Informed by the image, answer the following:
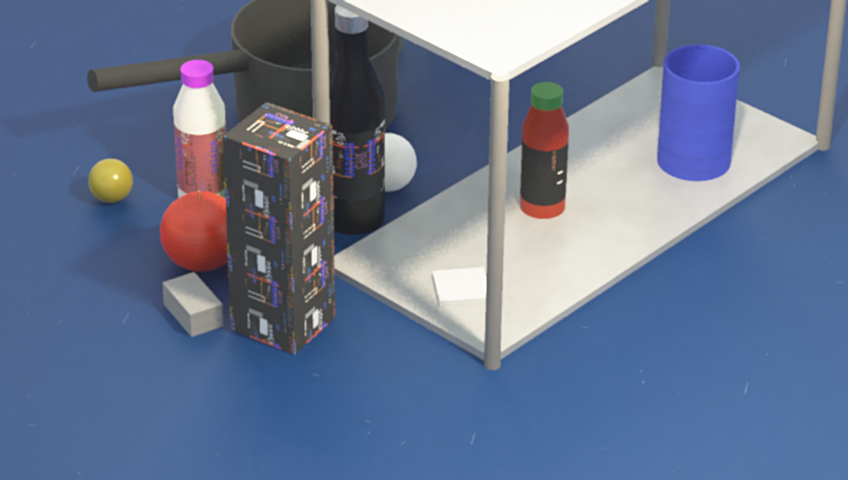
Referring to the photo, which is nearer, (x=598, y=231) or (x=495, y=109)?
(x=495, y=109)

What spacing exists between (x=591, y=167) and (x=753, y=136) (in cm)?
17.6

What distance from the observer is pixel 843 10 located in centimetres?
251.9

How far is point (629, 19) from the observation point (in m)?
2.821

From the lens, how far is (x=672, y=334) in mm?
2358

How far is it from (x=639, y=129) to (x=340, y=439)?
1.850 ft

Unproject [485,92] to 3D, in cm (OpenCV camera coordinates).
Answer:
(6.4, -15.3, 269.6)

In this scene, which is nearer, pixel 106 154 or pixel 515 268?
pixel 515 268

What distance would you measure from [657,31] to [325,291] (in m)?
0.555

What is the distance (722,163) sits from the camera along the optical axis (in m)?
2.548

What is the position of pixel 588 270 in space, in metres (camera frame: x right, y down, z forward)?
(0.153, 0.028, 2.424)

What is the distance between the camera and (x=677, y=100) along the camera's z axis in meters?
2.505

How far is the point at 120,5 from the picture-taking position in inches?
111.74

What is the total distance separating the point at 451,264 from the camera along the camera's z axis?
2431 mm

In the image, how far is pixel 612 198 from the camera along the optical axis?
8.276 ft

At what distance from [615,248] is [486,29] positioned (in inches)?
13.16

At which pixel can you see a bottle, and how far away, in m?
(356, 130), 2.415 m

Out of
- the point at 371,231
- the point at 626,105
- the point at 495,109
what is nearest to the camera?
the point at 495,109
